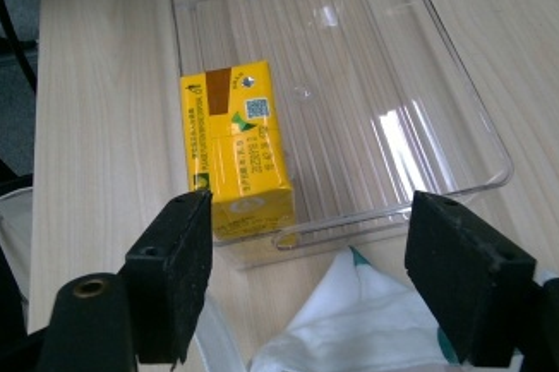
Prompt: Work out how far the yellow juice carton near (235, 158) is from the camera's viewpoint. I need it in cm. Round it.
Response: 15 cm

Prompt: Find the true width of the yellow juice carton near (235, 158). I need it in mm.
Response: 38 mm

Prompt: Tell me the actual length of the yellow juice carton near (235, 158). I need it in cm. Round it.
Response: 7 cm

